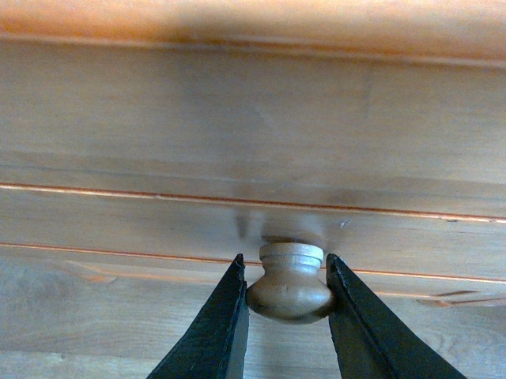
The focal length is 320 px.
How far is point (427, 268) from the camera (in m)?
0.105
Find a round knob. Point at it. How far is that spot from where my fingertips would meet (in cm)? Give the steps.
Where the fingertips would meet: at (278, 264), depth ≈ 10.0 cm
Round knob: at (291, 283), depth ≈ 8.1 cm
Forward = object depth - fingertip depth = 8.1 - 10.0 = -1.9 cm
Right of the fingertips ≈ 0.2 cm
Down from the fingertips ≈ 0.1 cm
Distance = √(forward² + right² + down²) = √((-1.9)² + 0.2² + 0.1²) = 1.9 cm
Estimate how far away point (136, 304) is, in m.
0.396
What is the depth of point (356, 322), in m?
0.071
